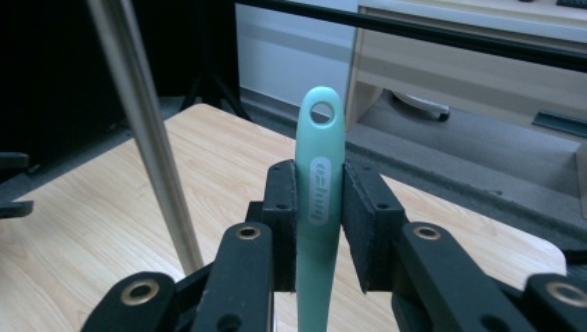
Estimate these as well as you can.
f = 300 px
Question: Tell me how far into the scene the surface at x=537, y=40 sits, measured from the camera.
Answer: 1.017 m.

Question: depth from camera for the surface at x=222, y=145
Answer: 0.643 m.

Question: The surface at x=248, y=109 or the spatula handle at x=319, y=201, which one's closer?
Answer: The spatula handle at x=319, y=201.

